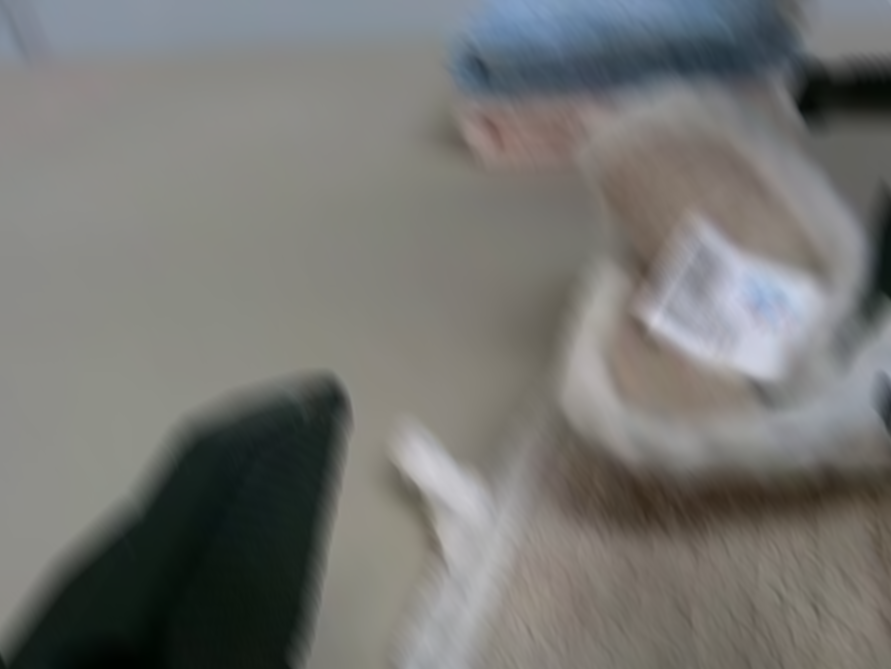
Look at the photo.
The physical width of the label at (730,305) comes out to 0.03 m.
